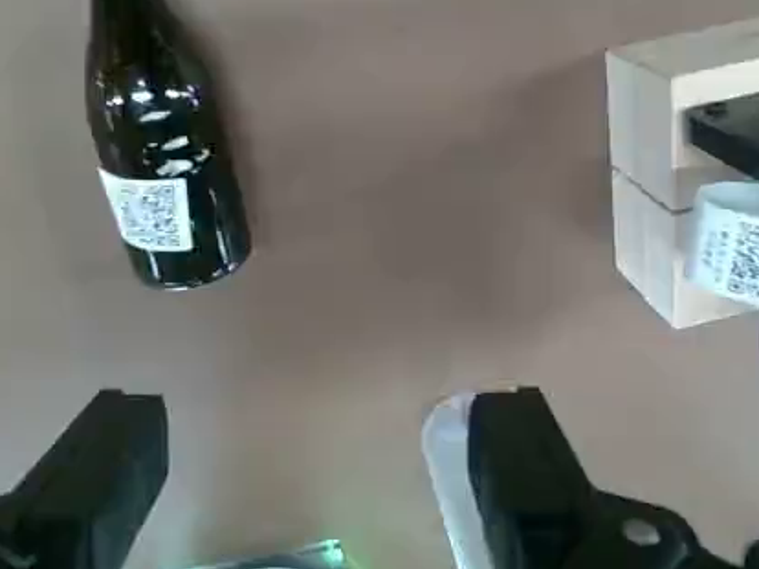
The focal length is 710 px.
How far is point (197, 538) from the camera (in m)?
0.660
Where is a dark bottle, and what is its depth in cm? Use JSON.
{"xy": [149, 81], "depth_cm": 43.6}
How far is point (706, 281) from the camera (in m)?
0.398
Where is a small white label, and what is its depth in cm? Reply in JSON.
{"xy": [151, 211], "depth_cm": 45.2}
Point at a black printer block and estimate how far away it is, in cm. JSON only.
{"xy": [732, 145], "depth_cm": 42.2}
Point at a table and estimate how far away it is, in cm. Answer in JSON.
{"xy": [418, 10], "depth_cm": 51.4}
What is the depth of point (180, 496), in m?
0.640
